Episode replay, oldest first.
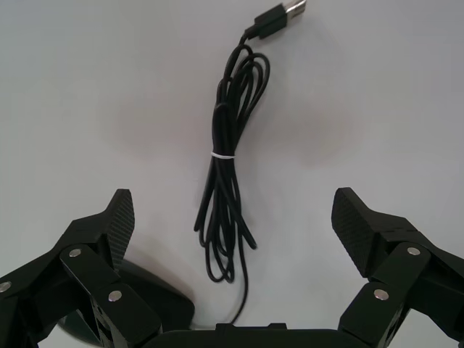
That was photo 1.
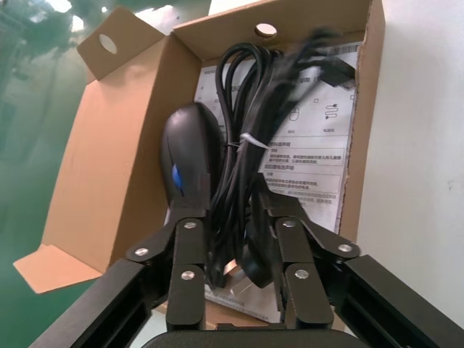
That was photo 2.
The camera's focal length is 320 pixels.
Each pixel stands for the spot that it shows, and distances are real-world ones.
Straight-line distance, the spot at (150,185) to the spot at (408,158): 211mm.
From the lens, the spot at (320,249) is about 111mm away.
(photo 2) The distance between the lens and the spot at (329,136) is 247mm.
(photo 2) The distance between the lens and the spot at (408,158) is 216mm.
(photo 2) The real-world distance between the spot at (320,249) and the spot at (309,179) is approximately 138mm.
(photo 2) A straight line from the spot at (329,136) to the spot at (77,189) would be 278mm long.
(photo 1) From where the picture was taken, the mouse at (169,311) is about 227mm away.
